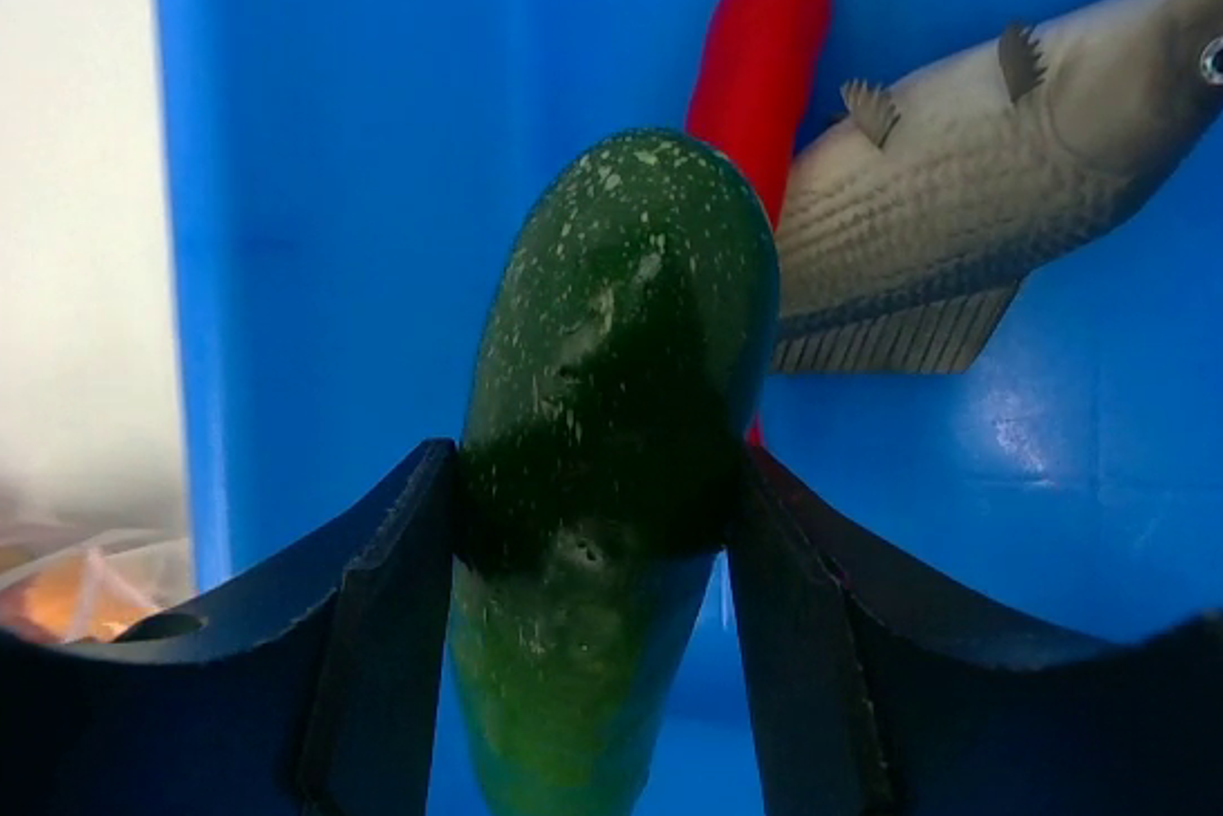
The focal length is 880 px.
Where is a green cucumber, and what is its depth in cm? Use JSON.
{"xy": [626, 348], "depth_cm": 12.0}
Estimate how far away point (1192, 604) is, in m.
0.242
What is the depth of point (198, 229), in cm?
19.6
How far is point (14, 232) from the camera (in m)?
0.388
